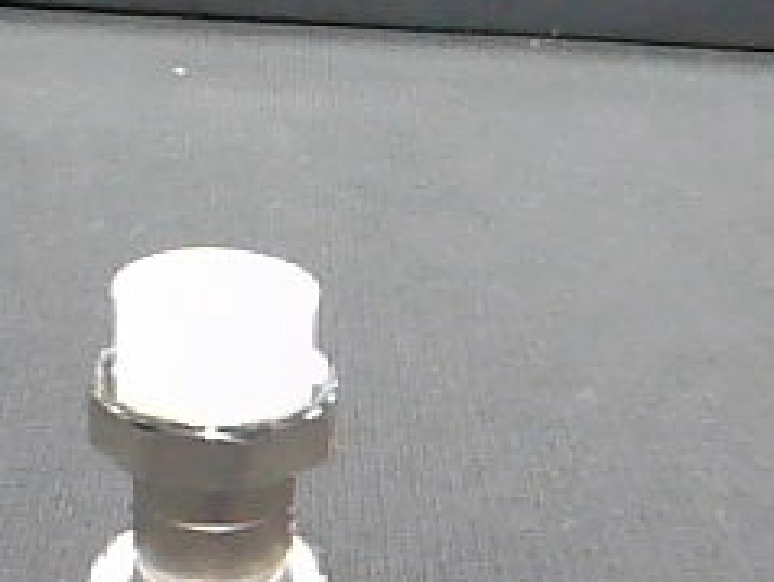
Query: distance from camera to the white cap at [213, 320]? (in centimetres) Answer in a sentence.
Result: Looking through the camera, the white cap at [213, 320] is about 29.0cm away.
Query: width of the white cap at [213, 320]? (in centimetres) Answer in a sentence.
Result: The span of the white cap at [213, 320] from edge to edge is 3.6cm.
